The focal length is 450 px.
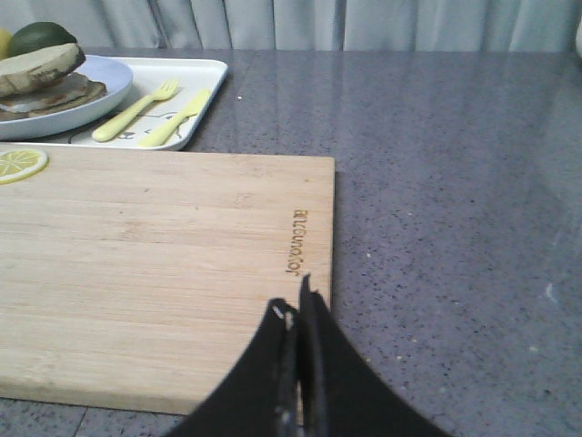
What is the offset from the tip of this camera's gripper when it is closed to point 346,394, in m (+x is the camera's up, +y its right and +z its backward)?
(0.002, 0.006, 0.045)

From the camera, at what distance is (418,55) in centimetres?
68.8

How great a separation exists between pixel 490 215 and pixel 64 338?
1.012 feet

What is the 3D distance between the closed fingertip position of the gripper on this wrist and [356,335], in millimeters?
154

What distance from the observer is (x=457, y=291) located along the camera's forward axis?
28.8 cm

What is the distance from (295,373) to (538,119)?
0.510m

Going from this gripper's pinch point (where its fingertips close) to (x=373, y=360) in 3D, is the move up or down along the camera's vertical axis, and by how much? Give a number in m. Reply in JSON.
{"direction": "down", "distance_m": 0.051}

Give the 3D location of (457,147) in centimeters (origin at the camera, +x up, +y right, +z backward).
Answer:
(6.1, 16.9, -44.8)

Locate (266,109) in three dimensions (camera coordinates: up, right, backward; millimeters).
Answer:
(116, -25, -531)

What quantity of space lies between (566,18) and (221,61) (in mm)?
509

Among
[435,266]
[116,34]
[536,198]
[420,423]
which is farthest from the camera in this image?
[116,34]

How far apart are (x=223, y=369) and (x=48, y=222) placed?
0.188 m

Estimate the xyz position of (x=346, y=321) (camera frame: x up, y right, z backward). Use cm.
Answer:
(-6.8, 3.5, -26.9)

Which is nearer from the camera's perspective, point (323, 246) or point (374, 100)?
point (323, 246)

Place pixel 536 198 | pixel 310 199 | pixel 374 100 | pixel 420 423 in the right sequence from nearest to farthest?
pixel 420 423
pixel 310 199
pixel 536 198
pixel 374 100

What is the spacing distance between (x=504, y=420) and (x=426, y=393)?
37 mm

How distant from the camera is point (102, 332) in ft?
0.807

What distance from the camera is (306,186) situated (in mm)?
362

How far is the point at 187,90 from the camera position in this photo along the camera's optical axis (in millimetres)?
570

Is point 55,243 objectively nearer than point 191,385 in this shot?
No

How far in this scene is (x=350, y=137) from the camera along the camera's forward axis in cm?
46.8

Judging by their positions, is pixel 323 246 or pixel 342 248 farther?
pixel 342 248

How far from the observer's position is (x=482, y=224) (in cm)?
34.5

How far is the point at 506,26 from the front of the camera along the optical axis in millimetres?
671

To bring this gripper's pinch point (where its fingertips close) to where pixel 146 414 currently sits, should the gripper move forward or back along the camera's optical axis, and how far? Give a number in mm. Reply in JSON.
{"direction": "forward", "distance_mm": 108}

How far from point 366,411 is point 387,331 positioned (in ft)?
0.674

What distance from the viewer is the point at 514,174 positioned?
405 mm
